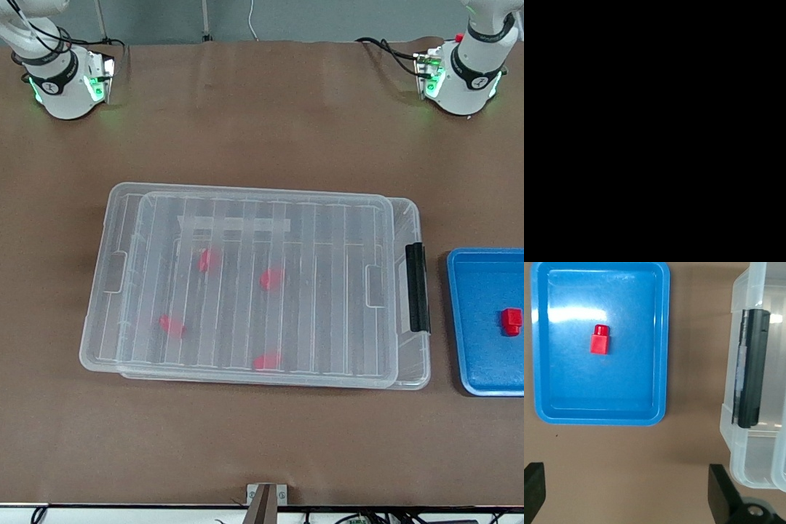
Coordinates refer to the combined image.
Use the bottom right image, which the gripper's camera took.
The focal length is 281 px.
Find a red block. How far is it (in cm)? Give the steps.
Pixel: (600, 339)
Endpoints: (599, 324), (599, 353)
Size in pixels = 353 - 324 = 29 px
True size ≈ 5.8 cm
Depth = focal length * true size / size in pixels = 281 * 5.8 / 29 = 56.2 cm
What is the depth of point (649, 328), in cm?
57.1
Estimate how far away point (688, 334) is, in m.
0.58
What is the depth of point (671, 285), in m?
0.56
